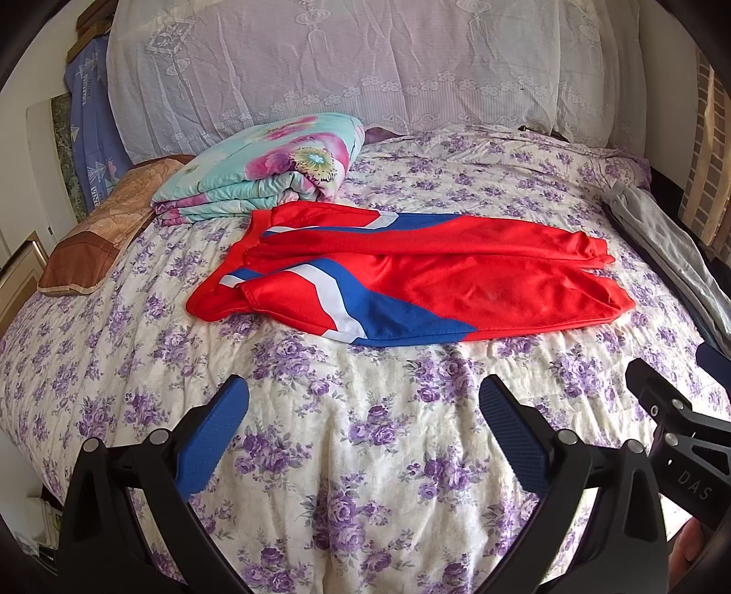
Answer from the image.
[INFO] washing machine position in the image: Not in the image.
[INFO] lens-to-point at (385,446) distance: 20.8 cm.
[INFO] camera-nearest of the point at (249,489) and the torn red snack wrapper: No torn red snack wrapper visible.
